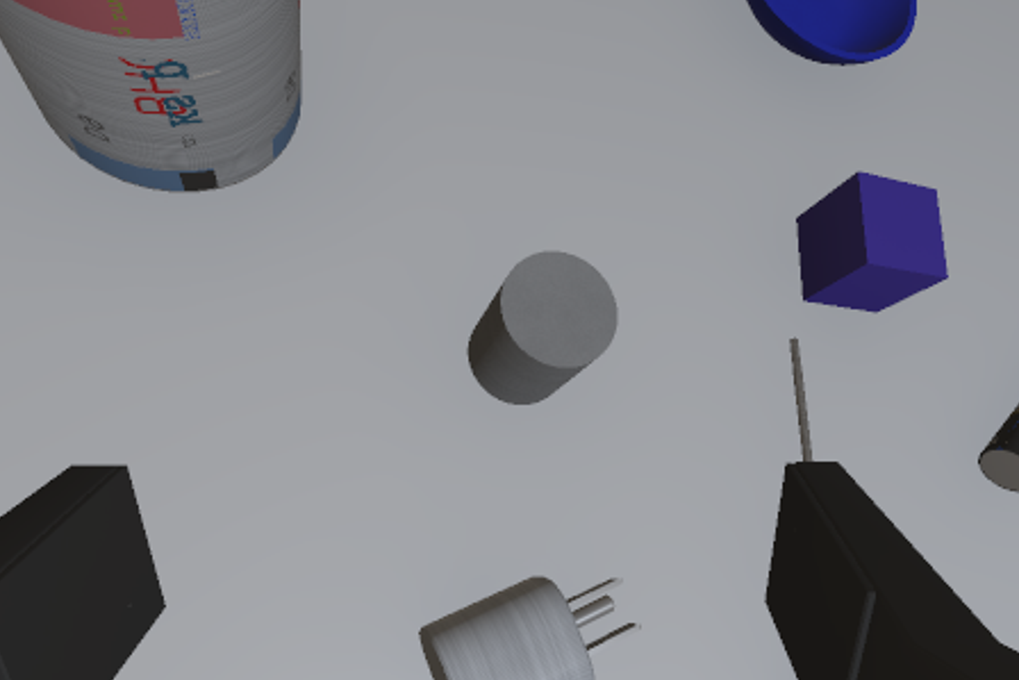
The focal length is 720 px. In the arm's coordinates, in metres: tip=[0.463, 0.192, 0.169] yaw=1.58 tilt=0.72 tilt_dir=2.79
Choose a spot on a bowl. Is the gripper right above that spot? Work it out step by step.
Bowl: at (833, 12)
Where the gripper would land if it went straight down: (380, 564)
Error right in the image ≈ 0.169 m
Error up in the image ≈ 0.223 m
Image right, in the arm's axes = (cos(yaw), sin(yaw)) = (cos(1.58), sin(1.58)) = (-0.009, 1.000)
Image up, in the arm's axes = (-sin(yaw), cos(yaw)) = (-1.000, -0.009)
Move = error right × image right + error up × image up = 0.169 × (-0.009, 1.000) + 0.223 × (-1.000, -0.009) = (-0.225, 0.167) m
Goal = tip + move = (0.463, 0.192) + (-0.225, 0.167) = (0.238, 0.359) m
Length of the move = √((-0.225)² + 0.167²) = 0.280 m
Lined up (within 0.02 m)? 0.280 ≥ 0.02, so no
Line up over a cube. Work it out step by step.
Cube: at (870, 244)
Where the gripper would land if it went straight down: (380, 564)
Error right in the image ≈ 0.146 m
Error up in the image ≈ 0.102 m
Image right, in the arm's axes = (cos(yaw), sin(yaw)) = (cos(1.58), sin(1.58)) = (-0.009, 1.000)
Image up, in the arm's axes = (-sin(yaw), cos(yaw)) = (-1.000, -0.009)
Move = error right × image right + error up × image up = 0.146 × (-0.009, 1.000) + 0.102 × (-1.000, -0.009) = (-0.103, 0.145) m
Goal = tip + move = (0.463, 0.192) + (-0.103, 0.145) = (0.360, 0.337) m
Length of the move = √((-0.103)² + 0.145²) = 0.178 m
Lined up to begin with (within 0.02 m)? 0.178 ≥ 0.02, so no
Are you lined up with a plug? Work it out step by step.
Plug: at (515, 658)
Where the gripper would land if it went straight down: (380, 564)
Error right in the image ≈ 0.029 m
Error up in the image ≈ -0.022 m
Image right, in the arm's axes = (cos(yaw), sin(yaw)) = (cos(1.58), sin(1.58)) = (-0.009, 1.000)
Image up, in the arm's axes = (-sin(yaw), cos(yaw)) = (-1.000, -0.009)
Move = error right × image right + error up × image up = 0.029 × (-0.009, 1.000) + (-0.022) × (-1.000, -0.009) = (0.022, 0.029) m
Goal = tip + move = (0.463, 0.192) + (0.022, 0.029) = (0.485, 0.221) m
Length of the move = √(0.022² + 0.029²) = 0.036 m
Lined up (within 0.02 m)? 0.036 ≥ 0.02, so no
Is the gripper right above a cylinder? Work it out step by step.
Cylinder: at (542, 328)
Where the gripper would land if it went straight down: (380, 564)
Error right in the image ≈ 0.033 m
Error up in the image ≈ 0.057 m
Image right, in the arm's axes = (cos(yaw), sin(yaw)) = (cos(1.58), sin(1.58)) = (-0.009, 1.000)
Image up, in the arm's axes = (-sin(yaw), cos(yaw)) = (-1.000, -0.009)
Move = error right × image right + error up × image up = 0.033 × (-0.009, 1.000) + 0.057 × (-1.000, -0.009) = (-0.057, 0.032) m
Goal = tip + move = (0.463, 0.192) + (-0.057, 0.032) = (0.406, 0.224) m
Length of the move = √((-0.057)² + 0.032²) = 0.065 m
Lined up (within 0.02 m)? 0.065 ≥ 0.02, so no
